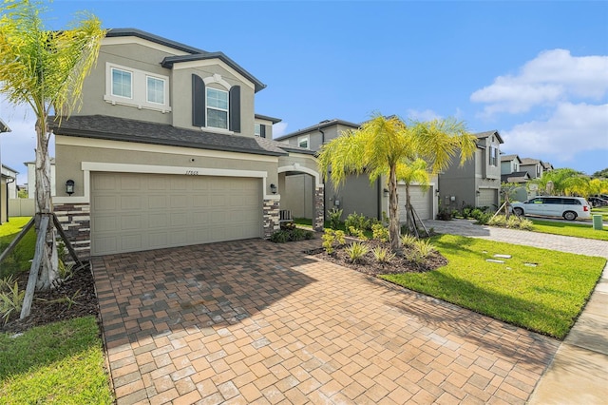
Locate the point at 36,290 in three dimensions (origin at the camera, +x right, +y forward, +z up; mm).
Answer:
(-5321, 5422, -1749)

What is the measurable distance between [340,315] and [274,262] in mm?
3415

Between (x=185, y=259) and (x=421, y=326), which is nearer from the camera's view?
(x=421, y=326)

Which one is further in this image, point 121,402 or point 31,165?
point 31,165

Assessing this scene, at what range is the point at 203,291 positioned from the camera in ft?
18.6

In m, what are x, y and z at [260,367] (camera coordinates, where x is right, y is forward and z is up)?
(-0.53, 3.31, -2.00)

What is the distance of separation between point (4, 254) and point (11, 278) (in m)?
1.48

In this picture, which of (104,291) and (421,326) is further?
(104,291)

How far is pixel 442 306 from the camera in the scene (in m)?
5.22

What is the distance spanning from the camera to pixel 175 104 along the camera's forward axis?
1025 cm

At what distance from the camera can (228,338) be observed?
394 cm

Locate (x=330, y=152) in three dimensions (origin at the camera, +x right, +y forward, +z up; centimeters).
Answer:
(92, 956, 175)

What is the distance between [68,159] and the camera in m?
7.39

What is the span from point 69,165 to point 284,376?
26.5ft

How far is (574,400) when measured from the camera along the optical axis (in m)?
2.86

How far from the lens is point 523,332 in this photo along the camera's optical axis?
4.32 meters

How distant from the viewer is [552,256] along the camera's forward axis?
29.7 ft

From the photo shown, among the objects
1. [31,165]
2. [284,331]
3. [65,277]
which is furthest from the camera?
[31,165]

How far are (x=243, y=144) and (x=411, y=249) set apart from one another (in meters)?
7.43

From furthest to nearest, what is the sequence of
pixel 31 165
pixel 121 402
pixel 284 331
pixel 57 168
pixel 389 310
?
pixel 31 165
pixel 57 168
pixel 389 310
pixel 284 331
pixel 121 402

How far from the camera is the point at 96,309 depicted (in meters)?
4.79

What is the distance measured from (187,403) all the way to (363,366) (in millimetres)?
2007

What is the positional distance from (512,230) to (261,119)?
16506 mm
